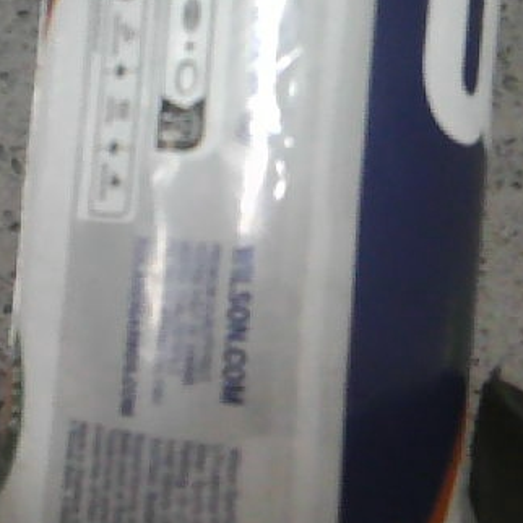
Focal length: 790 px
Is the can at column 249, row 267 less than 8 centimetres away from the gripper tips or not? yes
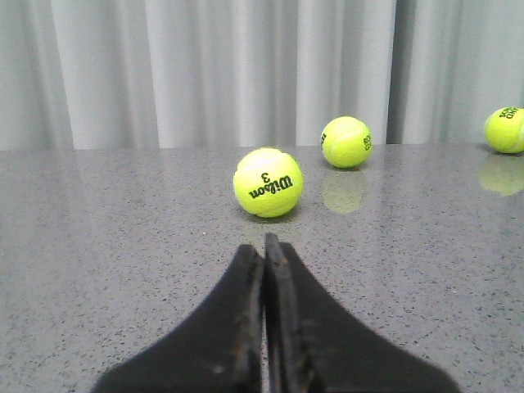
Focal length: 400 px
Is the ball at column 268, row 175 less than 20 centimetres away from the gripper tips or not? no
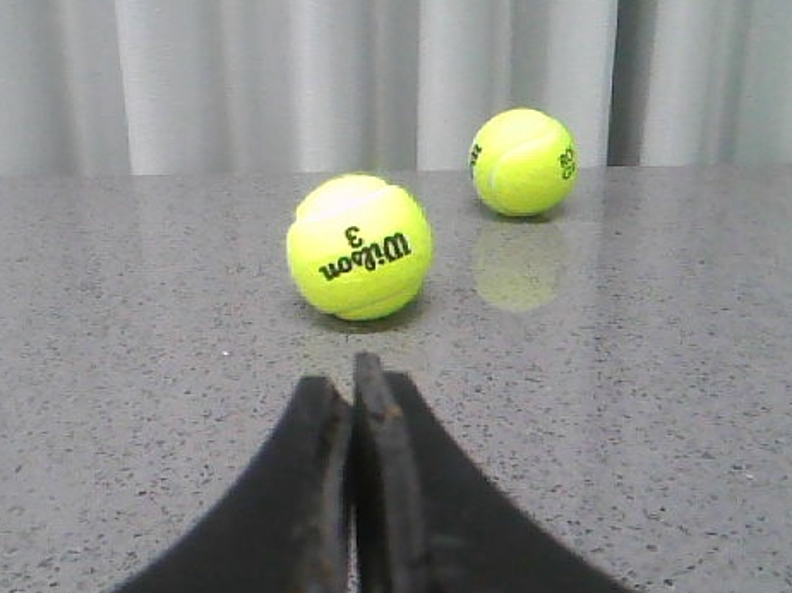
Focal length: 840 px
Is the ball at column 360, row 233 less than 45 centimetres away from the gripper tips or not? yes
